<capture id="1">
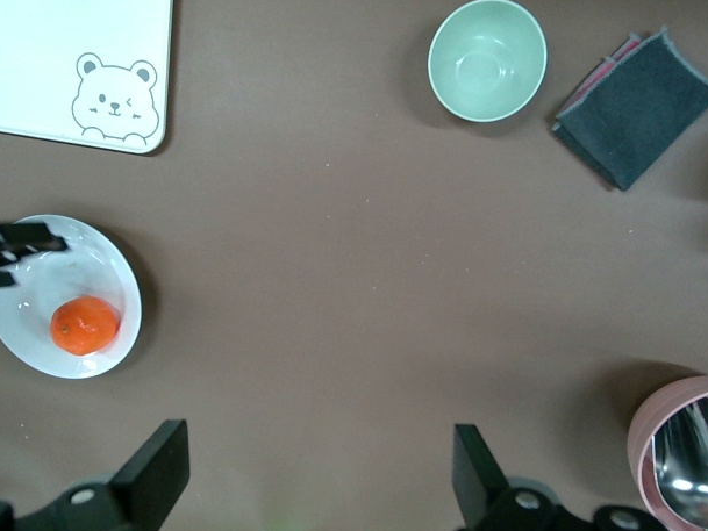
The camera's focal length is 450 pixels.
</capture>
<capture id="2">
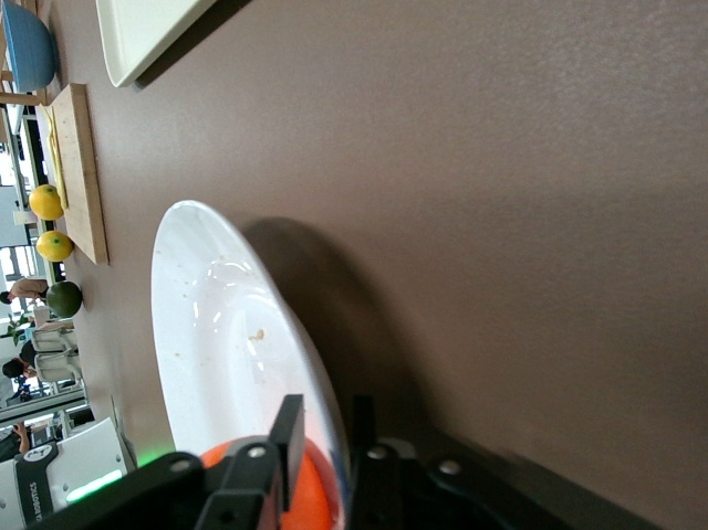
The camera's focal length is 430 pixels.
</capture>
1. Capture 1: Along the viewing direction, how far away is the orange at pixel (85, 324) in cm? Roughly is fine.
56 centimetres
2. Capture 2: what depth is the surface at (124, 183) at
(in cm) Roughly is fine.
45 centimetres
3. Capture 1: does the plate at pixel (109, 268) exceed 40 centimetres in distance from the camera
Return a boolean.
true
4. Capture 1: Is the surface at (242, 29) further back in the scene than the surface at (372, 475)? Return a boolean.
false
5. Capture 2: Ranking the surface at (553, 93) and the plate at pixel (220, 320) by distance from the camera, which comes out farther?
the plate at pixel (220, 320)
